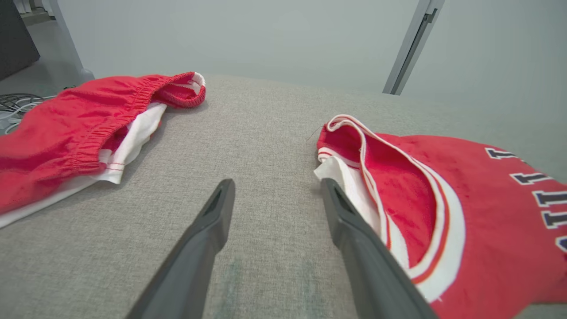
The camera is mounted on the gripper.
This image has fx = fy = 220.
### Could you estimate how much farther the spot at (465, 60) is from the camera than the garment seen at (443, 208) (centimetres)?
Around 46.2 cm.

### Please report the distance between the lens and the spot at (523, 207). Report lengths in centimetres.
Around 14.4 cm.

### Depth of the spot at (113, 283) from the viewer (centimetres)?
Around 13.0 cm.

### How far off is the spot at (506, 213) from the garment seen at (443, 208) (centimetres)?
Around 4.5 cm.

